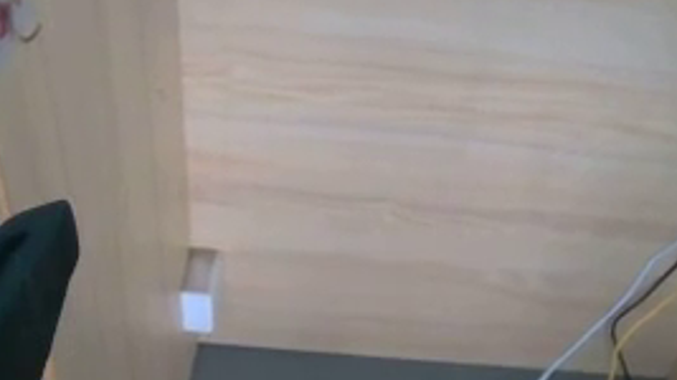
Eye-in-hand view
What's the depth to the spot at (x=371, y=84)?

about 97.7 centimetres

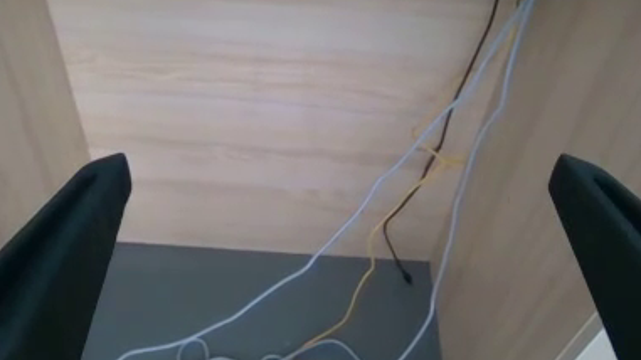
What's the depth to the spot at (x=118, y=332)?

about 115.6 centimetres

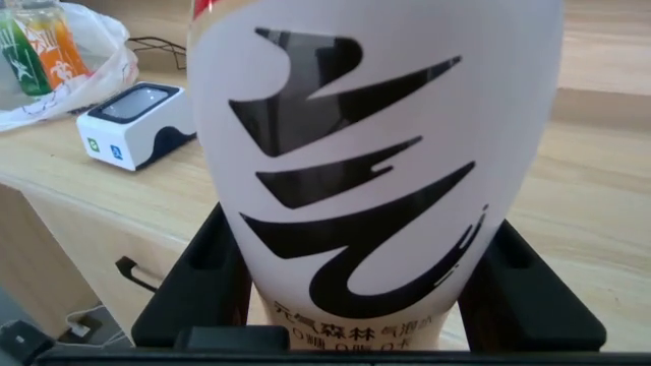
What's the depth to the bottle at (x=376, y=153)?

about 5.7 centimetres

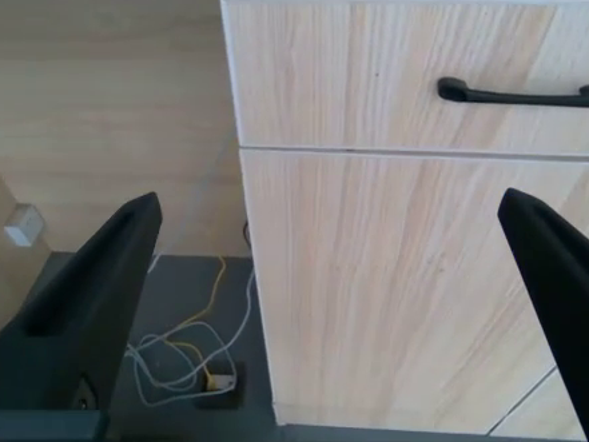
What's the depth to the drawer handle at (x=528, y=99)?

about 33.2 centimetres

